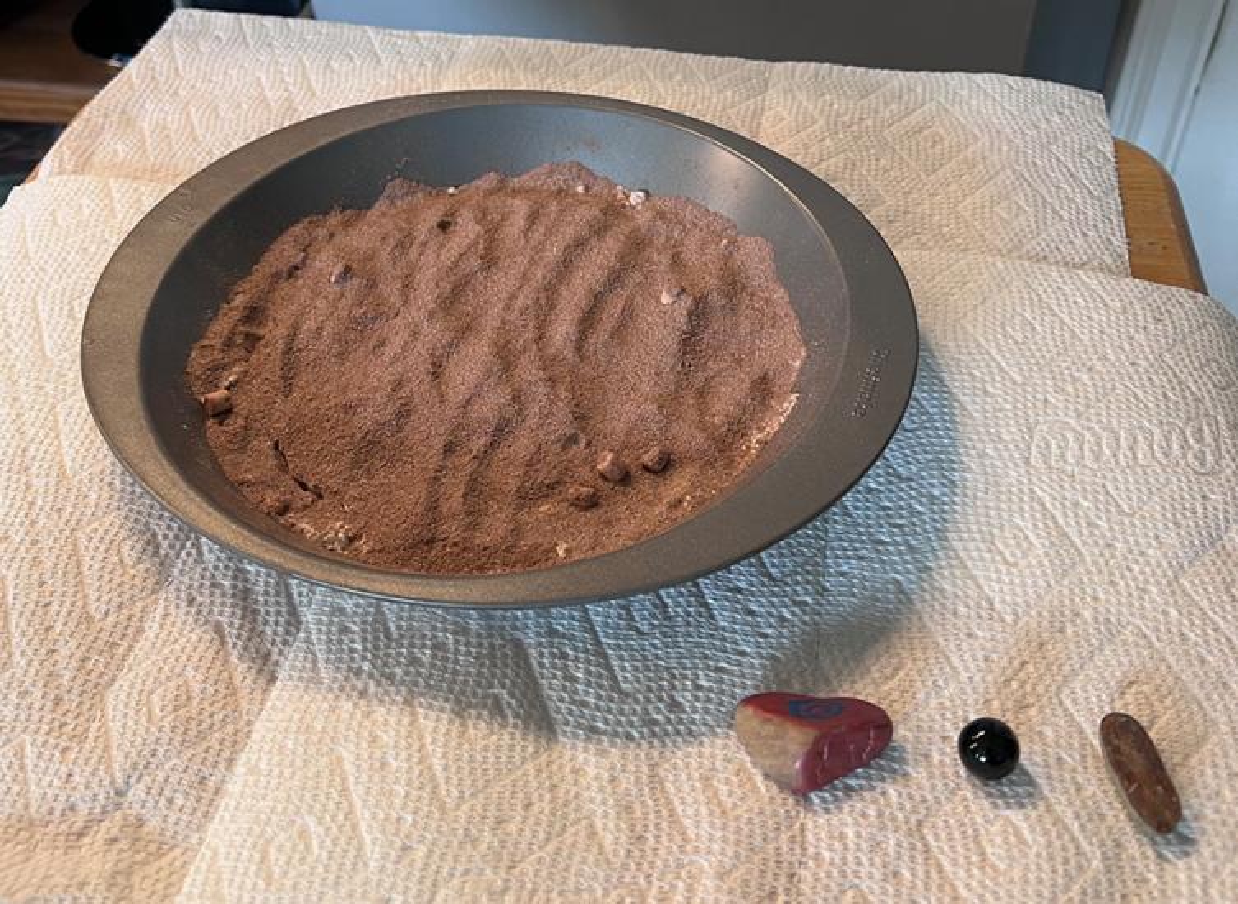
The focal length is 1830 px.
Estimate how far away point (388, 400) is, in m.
0.523
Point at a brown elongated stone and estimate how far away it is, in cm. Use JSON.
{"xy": [1140, 771], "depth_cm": 44.4}
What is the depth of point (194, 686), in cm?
46.7
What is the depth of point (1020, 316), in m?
0.573
